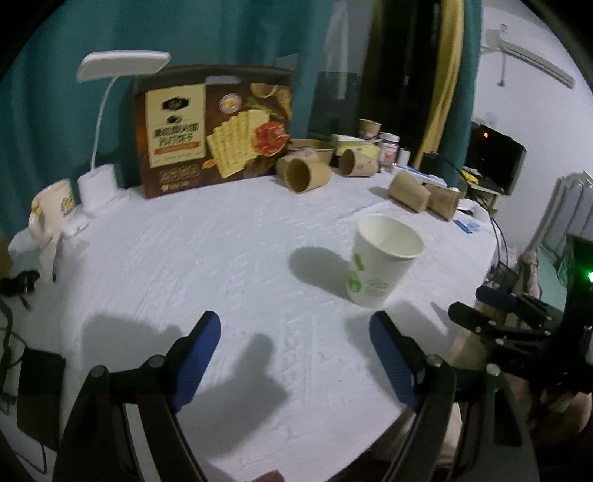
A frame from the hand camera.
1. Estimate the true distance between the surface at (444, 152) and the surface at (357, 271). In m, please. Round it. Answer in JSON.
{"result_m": 1.14}
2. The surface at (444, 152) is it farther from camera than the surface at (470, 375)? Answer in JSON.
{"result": true}
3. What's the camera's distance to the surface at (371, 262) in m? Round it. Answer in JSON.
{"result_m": 0.20}
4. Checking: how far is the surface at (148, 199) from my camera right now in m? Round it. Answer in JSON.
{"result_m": 0.38}
